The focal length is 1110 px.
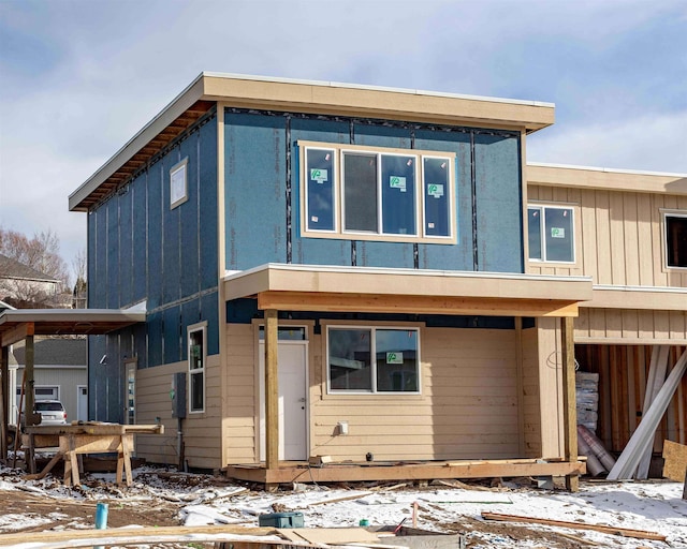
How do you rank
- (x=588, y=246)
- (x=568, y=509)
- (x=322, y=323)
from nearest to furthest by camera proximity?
(x=568, y=509) < (x=322, y=323) < (x=588, y=246)

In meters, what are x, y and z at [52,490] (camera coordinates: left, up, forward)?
(4.44, -3.29, 16.92)

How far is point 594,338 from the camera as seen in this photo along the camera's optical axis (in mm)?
20250

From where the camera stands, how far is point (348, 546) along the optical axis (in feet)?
27.6

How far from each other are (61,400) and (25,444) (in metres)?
29.1

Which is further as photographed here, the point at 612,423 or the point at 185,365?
the point at 612,423

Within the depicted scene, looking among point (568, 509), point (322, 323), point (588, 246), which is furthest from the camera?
point (588, 246)

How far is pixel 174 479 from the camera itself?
18.3 metres

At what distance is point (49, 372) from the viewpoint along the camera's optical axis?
48250 mm

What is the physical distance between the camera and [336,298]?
17.6 metres

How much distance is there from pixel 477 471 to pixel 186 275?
257 inches

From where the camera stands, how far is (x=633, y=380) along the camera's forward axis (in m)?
23.4

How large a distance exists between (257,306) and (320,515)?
502cm

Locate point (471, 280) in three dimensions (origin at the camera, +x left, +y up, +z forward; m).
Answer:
(-2.09, -0.10, 18.09)

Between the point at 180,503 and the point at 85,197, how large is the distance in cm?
1306

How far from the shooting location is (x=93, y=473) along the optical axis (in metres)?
19.8

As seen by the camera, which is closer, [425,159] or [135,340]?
[425,159]

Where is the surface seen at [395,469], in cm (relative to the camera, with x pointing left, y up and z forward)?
(-81, -304, 1731)

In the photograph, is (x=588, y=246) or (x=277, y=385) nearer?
(x=277, y=385)

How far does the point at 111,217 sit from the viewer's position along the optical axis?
26156 mm

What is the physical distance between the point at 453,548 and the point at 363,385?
924cm

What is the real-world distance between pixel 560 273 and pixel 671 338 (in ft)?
9.00

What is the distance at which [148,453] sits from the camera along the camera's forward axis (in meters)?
22.2
